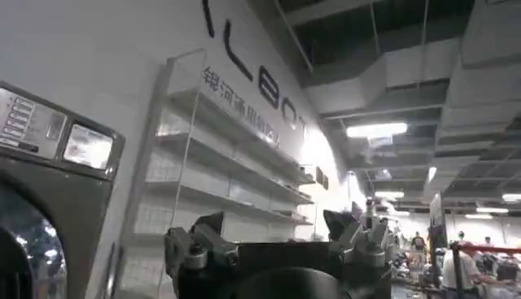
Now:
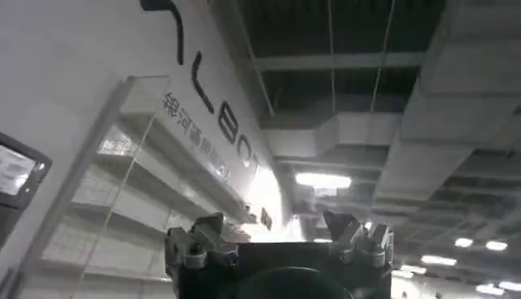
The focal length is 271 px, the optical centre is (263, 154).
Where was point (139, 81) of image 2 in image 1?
[178, 61]
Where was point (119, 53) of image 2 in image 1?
[154, 37]
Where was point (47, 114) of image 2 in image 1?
[108, 107]
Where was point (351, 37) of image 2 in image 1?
out of view
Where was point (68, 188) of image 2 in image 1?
[140, 170]
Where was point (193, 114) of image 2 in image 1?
[233, 84]
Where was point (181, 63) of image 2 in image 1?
[212, 36]
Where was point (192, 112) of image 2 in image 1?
[232, 83]
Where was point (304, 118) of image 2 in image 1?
[346, 67]
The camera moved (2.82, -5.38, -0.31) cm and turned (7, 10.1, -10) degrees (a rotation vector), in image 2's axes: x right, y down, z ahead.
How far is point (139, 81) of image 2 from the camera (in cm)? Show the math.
Match in image 1: (178, 61)
Lens distortion: small
Corrected for the turn = (178, 61) rotated by (-7, -10.1, 10) degrees = (142, 74)
Shift in y = 74 − 81 = -7 px, too small to triangulate
Depth ≈ 197.1 cm
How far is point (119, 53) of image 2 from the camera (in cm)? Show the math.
Match in image 1: (154, 37)
Lens distortion: small
Corrected for the turn = (154, 37) rotated by (-7, -10.1, 10) degrees = (122, 45)
Shift in y = 45 − 53 = -8 px, too small to triangulate
Depth ≈ 193.3 cm
